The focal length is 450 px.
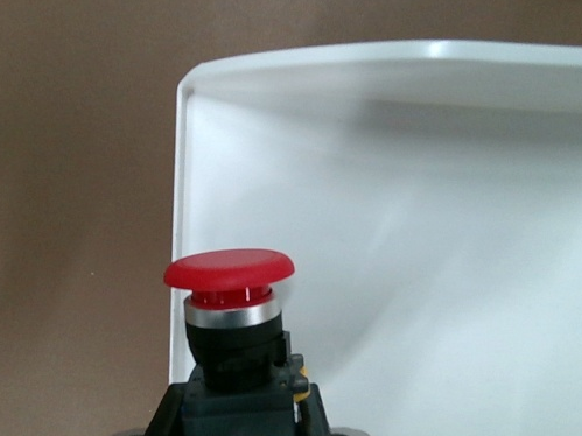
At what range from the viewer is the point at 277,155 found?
209 mm

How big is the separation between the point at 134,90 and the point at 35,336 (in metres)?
0.201

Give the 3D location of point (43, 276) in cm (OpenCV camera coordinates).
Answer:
(-18.6, 4.4, 32.9)

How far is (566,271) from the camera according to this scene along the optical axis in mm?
265

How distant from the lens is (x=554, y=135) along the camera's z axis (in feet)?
0.803

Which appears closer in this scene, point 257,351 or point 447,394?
point 257,351

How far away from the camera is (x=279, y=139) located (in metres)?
0.205

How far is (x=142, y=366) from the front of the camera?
339 millimetres

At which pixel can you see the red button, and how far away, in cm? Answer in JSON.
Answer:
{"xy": [229, 310], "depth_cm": 12.4}

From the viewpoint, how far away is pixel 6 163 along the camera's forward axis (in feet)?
1.045

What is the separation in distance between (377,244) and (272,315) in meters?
0.129

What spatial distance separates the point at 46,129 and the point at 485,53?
0.973 feet

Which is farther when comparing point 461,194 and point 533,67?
point 461,194

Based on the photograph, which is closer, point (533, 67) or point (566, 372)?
point (533, 67)

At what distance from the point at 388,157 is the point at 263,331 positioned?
0.437 ft

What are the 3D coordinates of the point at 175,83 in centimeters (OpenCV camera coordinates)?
(-8.1, -9.4, 31.7)

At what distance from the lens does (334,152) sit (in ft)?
0.723

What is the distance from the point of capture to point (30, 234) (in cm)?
32.5
